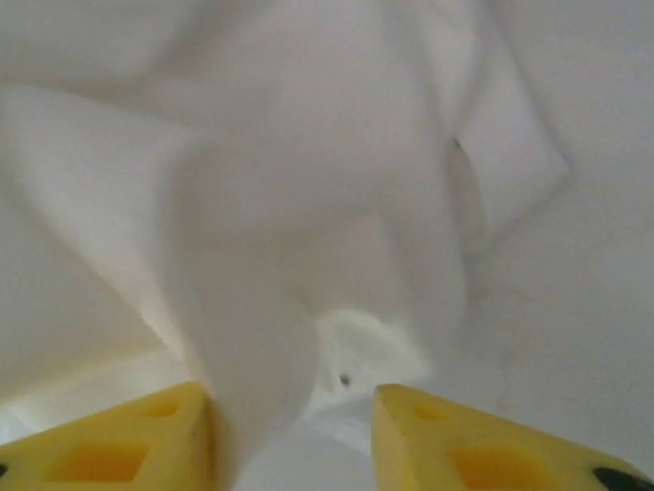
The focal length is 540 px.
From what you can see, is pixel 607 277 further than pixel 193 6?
No

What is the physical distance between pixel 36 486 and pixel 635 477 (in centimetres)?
7.0

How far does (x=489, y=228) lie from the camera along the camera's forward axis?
0.164 metres

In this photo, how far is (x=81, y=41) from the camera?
0.583 ft

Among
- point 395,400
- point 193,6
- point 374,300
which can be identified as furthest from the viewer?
point 193,6

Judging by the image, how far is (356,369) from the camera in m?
0.156

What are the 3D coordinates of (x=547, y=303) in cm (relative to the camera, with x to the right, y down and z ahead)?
(6.4, 1.7, 16.2)

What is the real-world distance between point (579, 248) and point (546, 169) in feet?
0.079

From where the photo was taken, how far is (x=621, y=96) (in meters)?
0.150

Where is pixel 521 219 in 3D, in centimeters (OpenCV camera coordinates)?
(5.7, -0.8, 16.2)

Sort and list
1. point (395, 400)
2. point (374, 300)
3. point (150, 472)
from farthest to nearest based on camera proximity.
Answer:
point (374, 300)
point (395, 400)
point (150, 472)

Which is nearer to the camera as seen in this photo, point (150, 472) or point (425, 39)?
point (150, 472)

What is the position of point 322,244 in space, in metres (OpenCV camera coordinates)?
(-0.001, 0.000, 0.144)

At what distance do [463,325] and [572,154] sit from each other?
5.9 cm

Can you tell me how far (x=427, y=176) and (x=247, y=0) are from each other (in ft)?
0.290

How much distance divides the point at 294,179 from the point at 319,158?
0.012m

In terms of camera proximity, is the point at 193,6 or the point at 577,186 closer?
the point at 577,186

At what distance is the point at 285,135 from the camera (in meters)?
0.159

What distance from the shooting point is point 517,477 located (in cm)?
7.6

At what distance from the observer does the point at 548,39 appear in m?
0.155

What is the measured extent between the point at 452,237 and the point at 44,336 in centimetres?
11.7

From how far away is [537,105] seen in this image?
0.158m

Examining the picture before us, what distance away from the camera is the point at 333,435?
191mm
